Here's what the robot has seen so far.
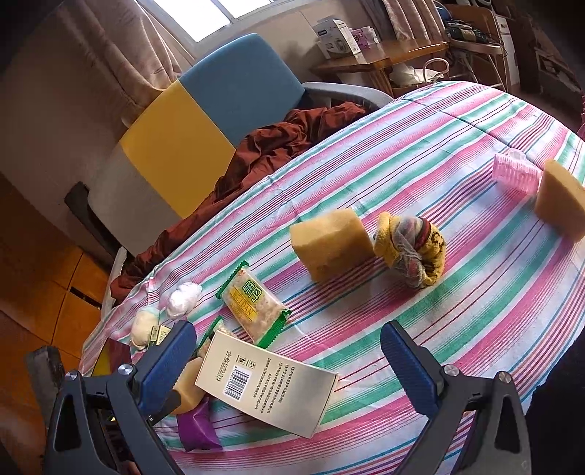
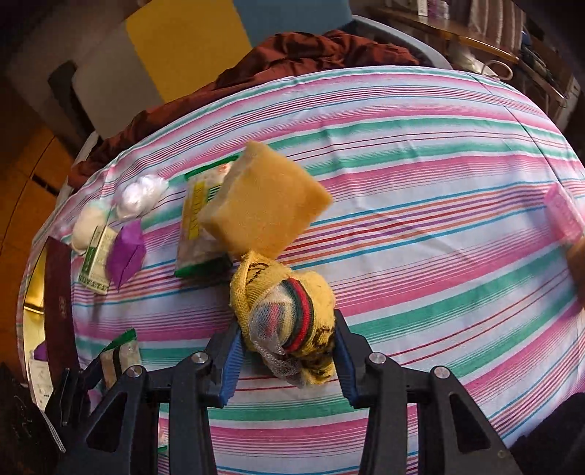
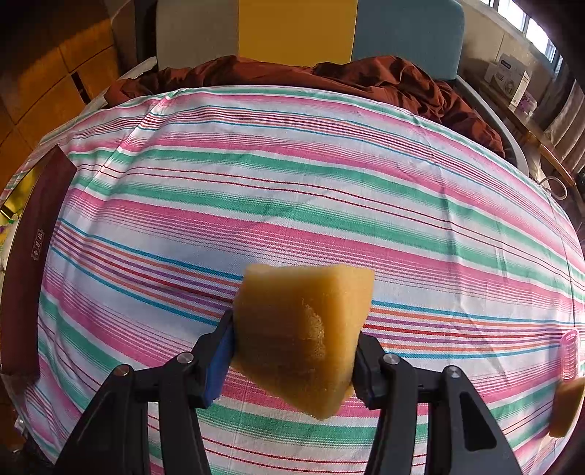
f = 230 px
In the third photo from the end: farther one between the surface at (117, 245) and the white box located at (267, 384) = surface at (117, 245)
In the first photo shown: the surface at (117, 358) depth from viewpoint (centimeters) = 30.5
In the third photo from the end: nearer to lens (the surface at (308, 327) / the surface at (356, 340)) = surface at (356, 340)
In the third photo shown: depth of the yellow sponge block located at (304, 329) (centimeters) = 7.8
